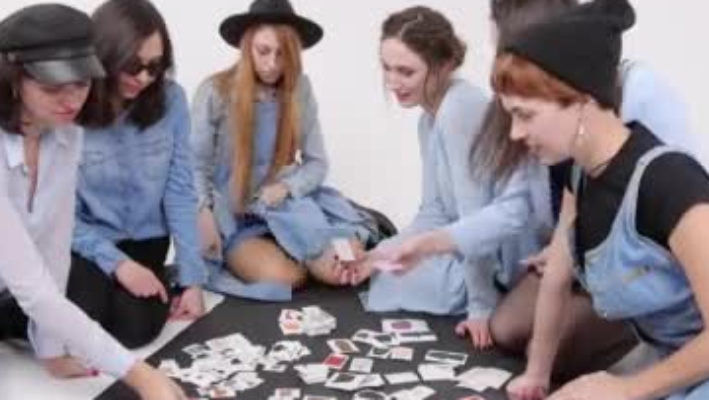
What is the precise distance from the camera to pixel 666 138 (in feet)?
8.35

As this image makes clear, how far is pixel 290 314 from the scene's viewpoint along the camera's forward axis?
3.51 metres

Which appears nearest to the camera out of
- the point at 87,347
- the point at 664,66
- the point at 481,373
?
the point at 87,347

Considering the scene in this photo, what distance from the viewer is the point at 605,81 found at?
208cm

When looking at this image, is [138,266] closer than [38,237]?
No

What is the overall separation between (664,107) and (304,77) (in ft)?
5.85

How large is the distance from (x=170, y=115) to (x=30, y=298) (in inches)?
44.4

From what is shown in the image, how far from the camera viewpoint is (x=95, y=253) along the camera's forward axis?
3310 millimetres

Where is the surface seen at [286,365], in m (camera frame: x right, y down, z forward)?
(-0.24, 0.59, 3.10)

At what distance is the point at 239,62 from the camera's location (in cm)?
374

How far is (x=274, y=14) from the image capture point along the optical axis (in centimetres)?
357

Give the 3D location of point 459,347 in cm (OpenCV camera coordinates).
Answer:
(39, 55, 326)

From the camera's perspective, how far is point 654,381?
2128 millimetres

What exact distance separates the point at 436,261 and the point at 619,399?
1.43 meters

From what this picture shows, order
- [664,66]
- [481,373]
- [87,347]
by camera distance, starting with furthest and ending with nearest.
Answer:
1. [664,66]
2. [481,373]
3. [87,347]

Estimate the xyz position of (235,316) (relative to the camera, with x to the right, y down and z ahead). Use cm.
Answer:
(-48, 47, 353)

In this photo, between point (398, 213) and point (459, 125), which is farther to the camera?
point (398, 213)

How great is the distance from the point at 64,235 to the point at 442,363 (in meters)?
1.37

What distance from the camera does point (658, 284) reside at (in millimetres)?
2107

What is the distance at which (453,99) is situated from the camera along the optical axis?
127 inches

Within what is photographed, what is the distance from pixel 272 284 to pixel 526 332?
113 centimetres

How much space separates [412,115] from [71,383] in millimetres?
2774

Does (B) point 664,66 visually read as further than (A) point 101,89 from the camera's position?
Yes
